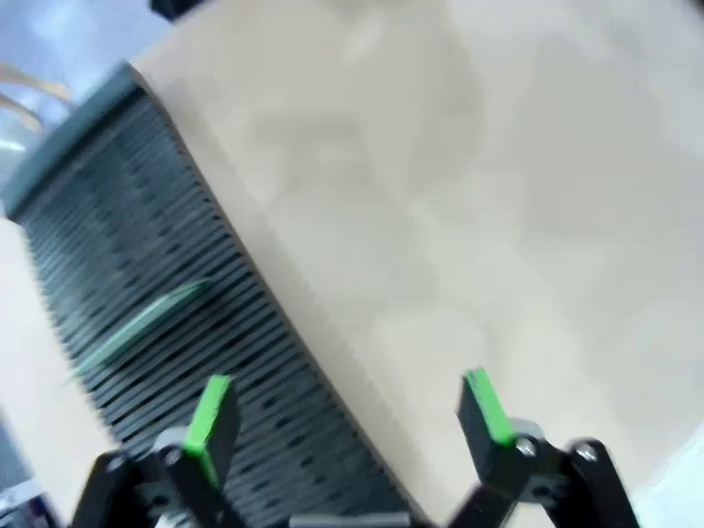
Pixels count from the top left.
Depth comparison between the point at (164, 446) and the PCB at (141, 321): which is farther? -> The PCB at (141, 321)
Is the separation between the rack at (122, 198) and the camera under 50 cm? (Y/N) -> Y
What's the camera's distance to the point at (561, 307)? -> 26.4 cm
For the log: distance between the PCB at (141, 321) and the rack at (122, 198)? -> 9.9 cm
